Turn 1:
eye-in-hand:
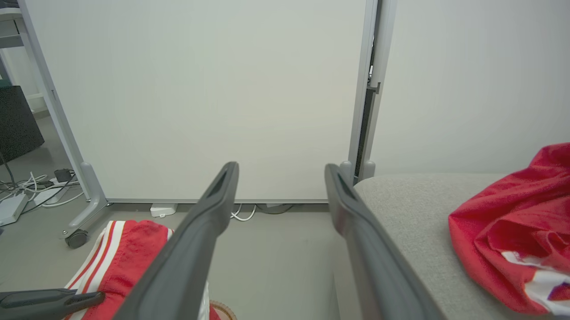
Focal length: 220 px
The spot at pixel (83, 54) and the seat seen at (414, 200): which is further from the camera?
the spot at pixel (83, 54)
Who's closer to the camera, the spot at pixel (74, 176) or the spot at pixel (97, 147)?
the spot at pixel (97, 147)
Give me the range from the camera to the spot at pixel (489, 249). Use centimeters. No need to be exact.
22cm
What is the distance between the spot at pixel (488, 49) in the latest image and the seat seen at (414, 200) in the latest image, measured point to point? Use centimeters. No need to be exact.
55cm
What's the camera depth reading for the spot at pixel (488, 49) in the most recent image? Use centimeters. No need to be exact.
58cm
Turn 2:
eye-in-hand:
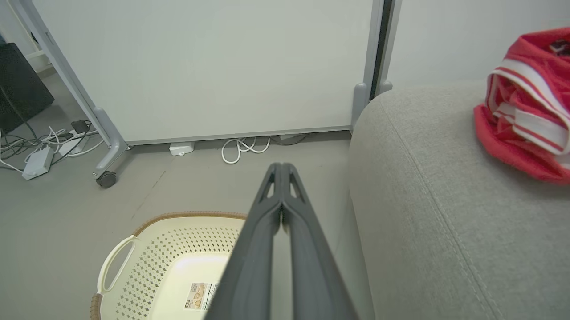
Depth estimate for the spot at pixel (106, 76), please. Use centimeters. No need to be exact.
72cm
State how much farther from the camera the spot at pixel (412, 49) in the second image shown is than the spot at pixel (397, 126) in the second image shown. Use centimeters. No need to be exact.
29cm
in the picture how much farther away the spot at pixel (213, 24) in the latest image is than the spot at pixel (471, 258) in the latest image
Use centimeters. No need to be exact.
43cm
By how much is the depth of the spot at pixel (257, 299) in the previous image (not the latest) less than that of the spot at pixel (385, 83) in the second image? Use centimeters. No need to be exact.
13cm
